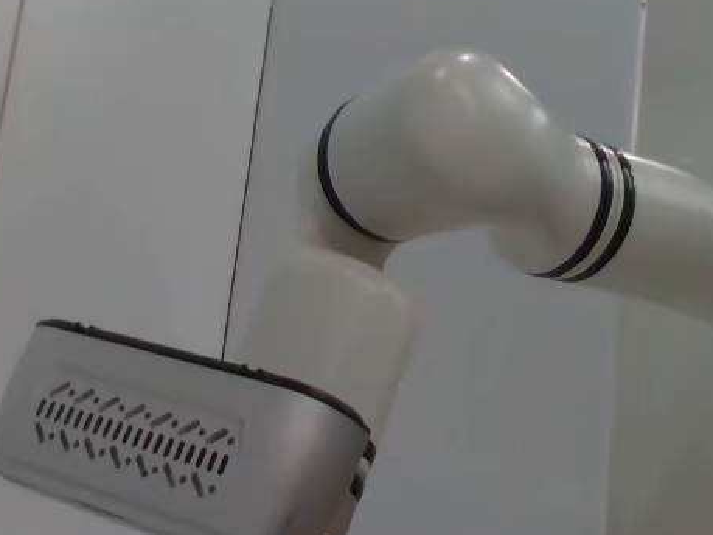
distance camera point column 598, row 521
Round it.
Roughly 90 cm.
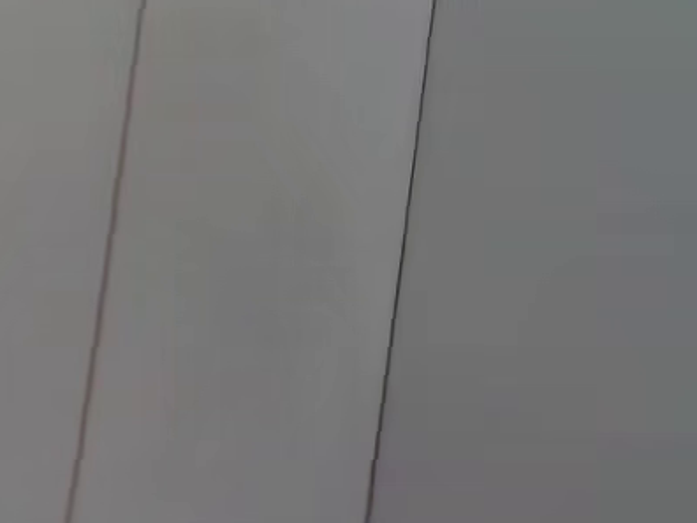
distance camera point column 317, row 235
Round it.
Roughly 80 cm.
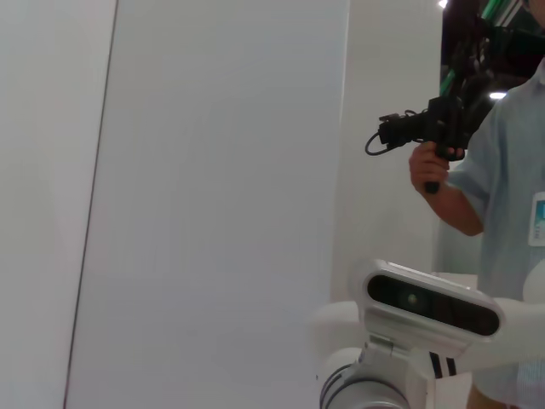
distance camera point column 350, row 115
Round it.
Roughly 192 cm.
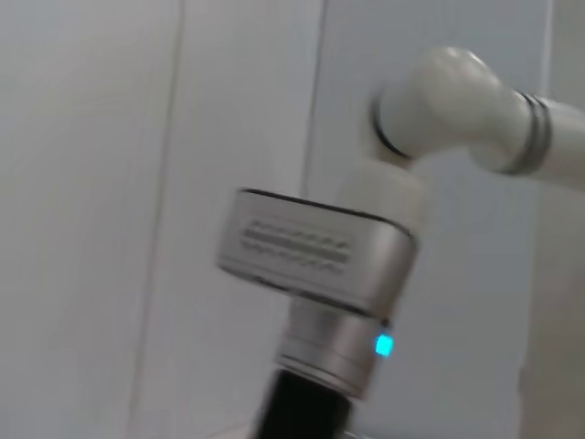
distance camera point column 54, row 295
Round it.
Roughly 56 cm.
